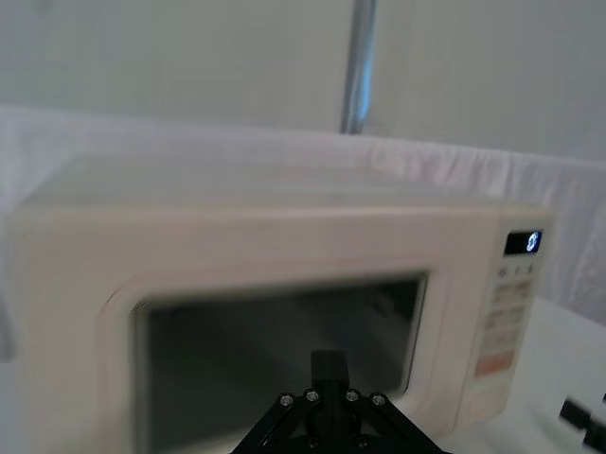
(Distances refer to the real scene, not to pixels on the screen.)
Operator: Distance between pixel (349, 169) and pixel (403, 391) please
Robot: 35.1 cm
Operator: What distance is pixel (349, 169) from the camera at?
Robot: 59.8 cm
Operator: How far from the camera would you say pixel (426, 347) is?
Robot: 33.8 cm
